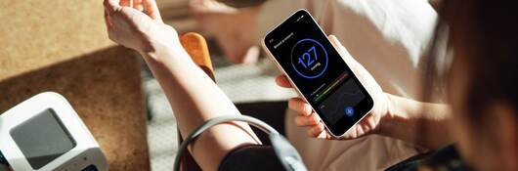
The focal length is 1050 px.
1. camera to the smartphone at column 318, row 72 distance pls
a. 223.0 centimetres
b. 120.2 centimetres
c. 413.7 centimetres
b
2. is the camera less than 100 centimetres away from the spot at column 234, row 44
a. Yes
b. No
b
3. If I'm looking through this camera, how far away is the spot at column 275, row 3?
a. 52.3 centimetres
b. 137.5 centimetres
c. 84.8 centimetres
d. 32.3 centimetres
b
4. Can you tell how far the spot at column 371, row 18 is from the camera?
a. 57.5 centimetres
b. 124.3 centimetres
b
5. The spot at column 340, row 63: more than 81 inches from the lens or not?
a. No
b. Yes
a
